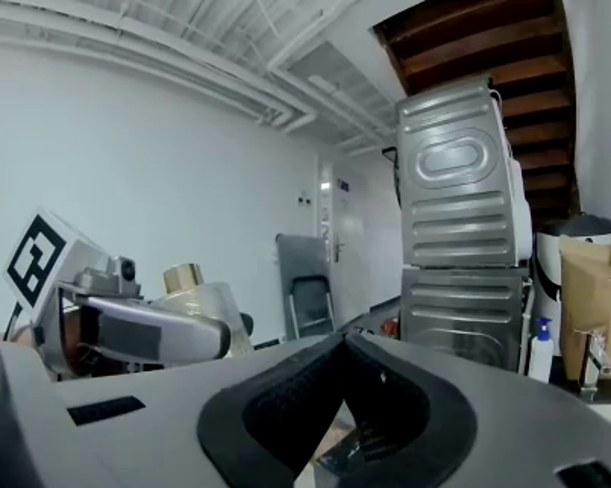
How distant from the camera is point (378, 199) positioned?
3.336 m

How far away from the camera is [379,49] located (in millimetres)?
1207

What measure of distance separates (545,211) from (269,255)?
2819mm

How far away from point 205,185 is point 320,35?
4.539ft

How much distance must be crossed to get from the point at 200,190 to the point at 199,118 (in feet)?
2.010

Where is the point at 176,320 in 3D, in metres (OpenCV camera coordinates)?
(-0.070, 0.042, 0.117)

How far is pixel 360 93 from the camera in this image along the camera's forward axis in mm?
2001

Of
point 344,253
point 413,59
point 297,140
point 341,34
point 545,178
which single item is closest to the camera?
point 341,34

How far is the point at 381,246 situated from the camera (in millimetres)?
3337

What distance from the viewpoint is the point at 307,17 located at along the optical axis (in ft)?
3.854

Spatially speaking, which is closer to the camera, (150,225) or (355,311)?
(150,225)

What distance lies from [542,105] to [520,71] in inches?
12.10

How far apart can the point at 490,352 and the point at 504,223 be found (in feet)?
1.640

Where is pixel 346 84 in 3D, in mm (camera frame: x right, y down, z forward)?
(357, -1554, 1886)

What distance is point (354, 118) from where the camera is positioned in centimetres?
207.8

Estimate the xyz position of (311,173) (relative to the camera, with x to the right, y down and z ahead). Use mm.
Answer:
(58, -805, 2536)

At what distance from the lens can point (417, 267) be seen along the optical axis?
90.5cm

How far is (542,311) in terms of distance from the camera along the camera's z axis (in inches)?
35.22

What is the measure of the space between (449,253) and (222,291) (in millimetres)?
894

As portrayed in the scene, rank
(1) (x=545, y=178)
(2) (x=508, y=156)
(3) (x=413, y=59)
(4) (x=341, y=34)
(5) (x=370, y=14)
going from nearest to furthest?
1. (2) (x=508, y=156)
2. (5) (x=370, y=14)
3. (4) (x=341, y=34)
4. (3) (x=413, y=59)
5. (1) (x=545, y=178)

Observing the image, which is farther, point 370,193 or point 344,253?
point 370,193

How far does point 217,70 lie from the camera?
4.737 ft

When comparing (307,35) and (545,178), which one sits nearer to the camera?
(307,35)
